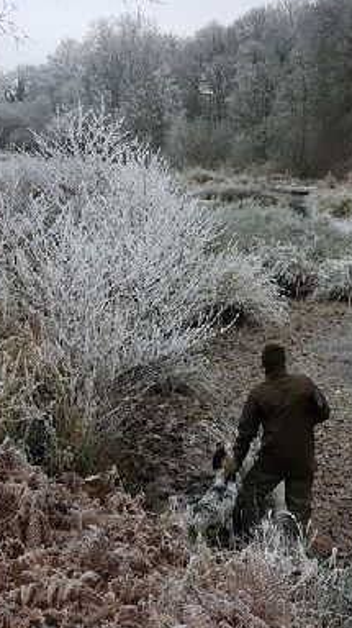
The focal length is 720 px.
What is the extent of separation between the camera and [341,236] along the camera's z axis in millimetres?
13759

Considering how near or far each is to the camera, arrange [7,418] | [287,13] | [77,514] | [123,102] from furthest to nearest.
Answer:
[287,13] → [123,102] → [7,418] → [77,514]

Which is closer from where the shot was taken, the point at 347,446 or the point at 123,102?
the point at 347,446

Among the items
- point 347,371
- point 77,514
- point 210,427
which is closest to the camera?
point 77,514

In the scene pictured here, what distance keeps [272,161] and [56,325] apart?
96.5ft

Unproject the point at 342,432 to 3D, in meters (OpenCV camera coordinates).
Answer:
(1.48, 1.03, 6.44)

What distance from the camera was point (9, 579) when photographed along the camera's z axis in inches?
93.1

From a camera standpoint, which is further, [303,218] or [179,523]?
[303,218]

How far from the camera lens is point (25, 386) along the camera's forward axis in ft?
13.4

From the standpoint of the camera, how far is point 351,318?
35.2 ft

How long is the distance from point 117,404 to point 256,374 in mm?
2936

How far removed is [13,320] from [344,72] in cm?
2963

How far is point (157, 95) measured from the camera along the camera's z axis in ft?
133

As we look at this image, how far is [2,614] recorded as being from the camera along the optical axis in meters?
2.09

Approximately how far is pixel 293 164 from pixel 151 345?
28231 mm

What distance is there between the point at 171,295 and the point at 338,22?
31.4 meters

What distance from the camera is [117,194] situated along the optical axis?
771 centimetres

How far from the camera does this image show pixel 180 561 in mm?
2839

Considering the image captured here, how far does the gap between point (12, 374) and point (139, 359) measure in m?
1.06

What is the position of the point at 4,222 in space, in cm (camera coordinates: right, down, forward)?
(-146, -78, 614)

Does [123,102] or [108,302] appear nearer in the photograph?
[108,302]

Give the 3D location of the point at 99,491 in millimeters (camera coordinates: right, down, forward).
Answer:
(-405, 931, 3957)

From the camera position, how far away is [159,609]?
85.1 inches
